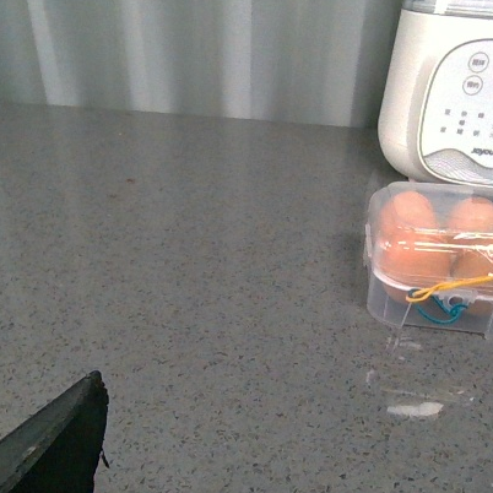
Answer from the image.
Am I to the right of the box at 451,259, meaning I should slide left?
No
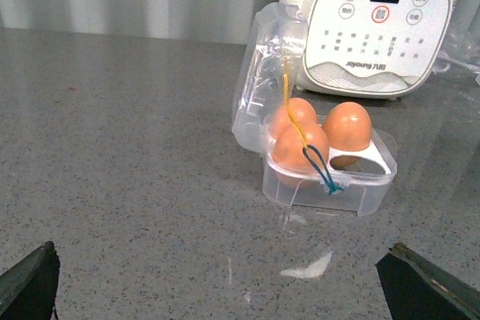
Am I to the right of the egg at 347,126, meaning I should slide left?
No
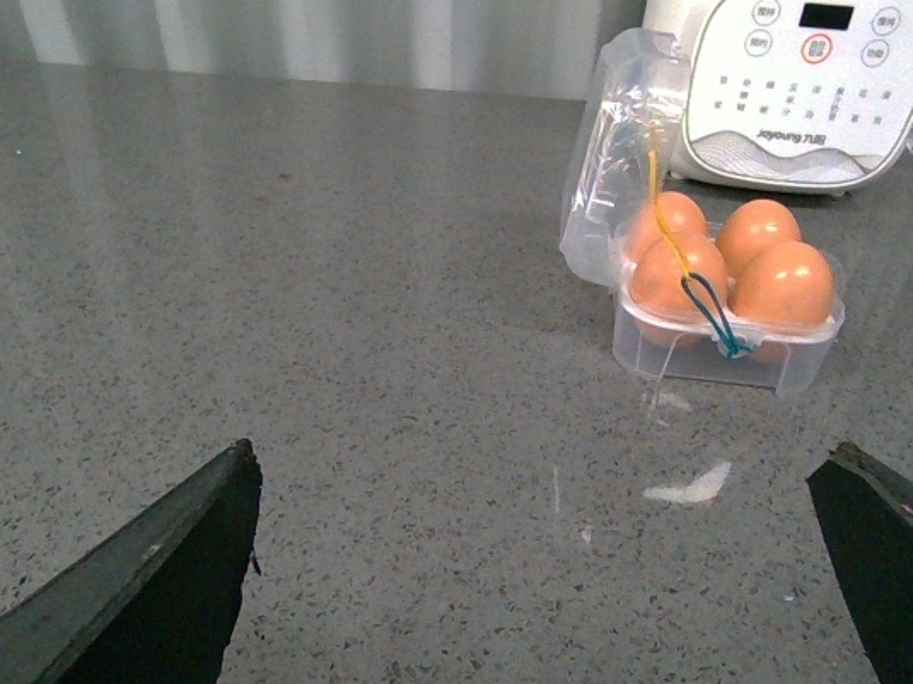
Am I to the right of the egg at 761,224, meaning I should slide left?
No
